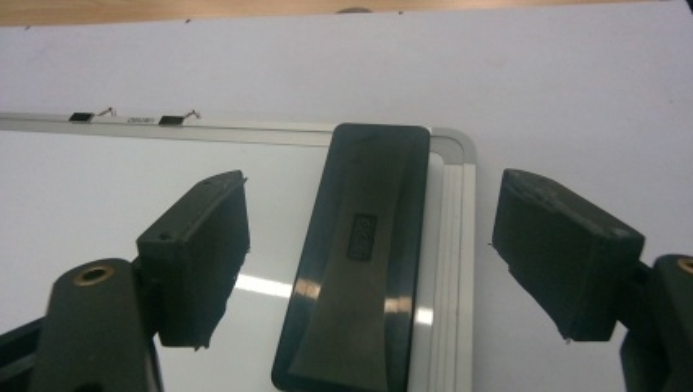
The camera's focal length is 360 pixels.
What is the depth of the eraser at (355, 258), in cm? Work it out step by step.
Physical span ≈ 5.0 cm
Edges: (301, 253), (418, 265)
Apparent span = sqrt((418 - 301)^2 + (265 - 253)^2) = 118 px
Distance from the camera = focal length * physical span / apparent span = 360 * 5.0 / 118 = 15.3 cm
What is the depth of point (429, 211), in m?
0.19
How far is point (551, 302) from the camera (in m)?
0.08
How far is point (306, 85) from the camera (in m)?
0.26
